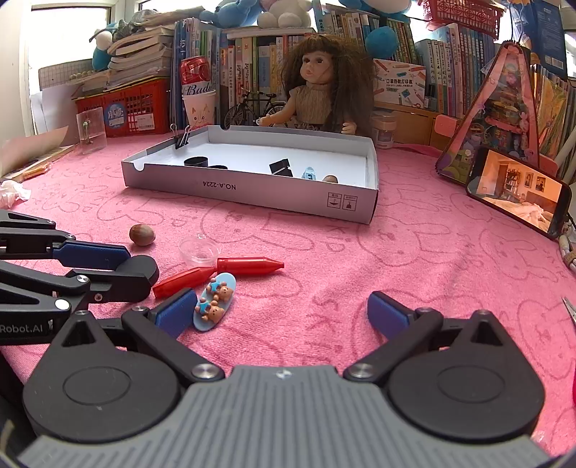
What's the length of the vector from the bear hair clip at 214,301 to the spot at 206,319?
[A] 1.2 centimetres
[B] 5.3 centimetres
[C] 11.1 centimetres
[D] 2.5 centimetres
[A]
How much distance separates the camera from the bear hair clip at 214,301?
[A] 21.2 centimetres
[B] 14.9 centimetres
[B]
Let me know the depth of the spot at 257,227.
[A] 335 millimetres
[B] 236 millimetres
[B]
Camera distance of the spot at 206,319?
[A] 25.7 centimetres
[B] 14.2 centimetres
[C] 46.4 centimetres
[B]
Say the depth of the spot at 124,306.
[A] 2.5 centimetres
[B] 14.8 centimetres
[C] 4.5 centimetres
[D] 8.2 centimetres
[B]
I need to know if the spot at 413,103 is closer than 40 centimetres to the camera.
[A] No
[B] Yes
[A]
